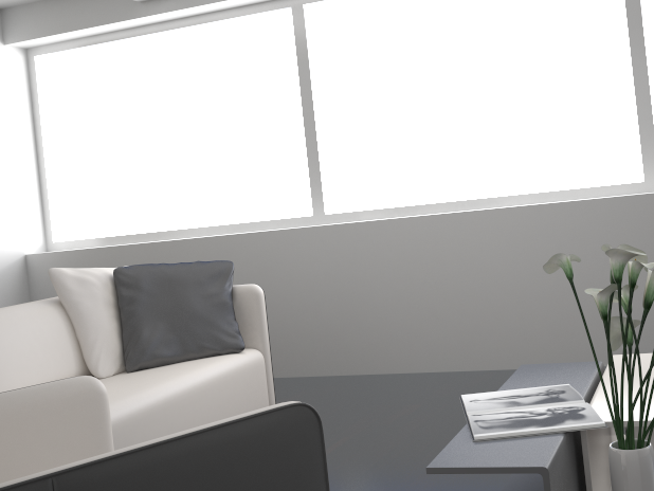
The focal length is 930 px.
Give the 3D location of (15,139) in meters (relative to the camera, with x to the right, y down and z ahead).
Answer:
(-2.06, -0.71, 6.29)

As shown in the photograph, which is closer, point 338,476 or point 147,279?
point 338,476

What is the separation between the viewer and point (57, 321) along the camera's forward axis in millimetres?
3924

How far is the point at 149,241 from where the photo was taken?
6.14m

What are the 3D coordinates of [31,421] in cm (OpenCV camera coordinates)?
(-60, 36, 197)

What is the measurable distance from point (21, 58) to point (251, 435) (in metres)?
5.52

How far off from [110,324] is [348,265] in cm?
169

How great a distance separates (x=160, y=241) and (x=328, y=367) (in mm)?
1335

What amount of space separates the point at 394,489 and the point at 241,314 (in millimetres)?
1343

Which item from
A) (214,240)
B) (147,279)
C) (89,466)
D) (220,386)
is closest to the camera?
(89,466)

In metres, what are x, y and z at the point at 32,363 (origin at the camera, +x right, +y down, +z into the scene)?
(-1.13, 0.45, 3.69)

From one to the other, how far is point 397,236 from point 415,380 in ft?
2.62

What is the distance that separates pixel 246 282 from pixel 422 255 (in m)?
1.13

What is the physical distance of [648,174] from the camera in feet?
15.8

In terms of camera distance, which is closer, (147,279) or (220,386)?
(220,386)

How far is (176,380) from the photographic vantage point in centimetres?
360

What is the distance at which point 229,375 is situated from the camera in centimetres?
391

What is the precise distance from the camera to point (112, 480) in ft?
4.31

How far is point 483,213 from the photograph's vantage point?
500 centimetres

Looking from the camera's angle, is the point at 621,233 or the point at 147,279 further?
the point at 621,233

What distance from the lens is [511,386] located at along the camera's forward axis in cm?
308

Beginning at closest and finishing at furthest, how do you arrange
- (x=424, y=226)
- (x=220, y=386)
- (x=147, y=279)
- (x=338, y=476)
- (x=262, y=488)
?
(x=262, y=488) < (x=338, y=476) < (x=220, y=386) < (x=147, y=279) < (x=424, y=226)

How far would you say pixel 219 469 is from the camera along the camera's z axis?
56.1 inches
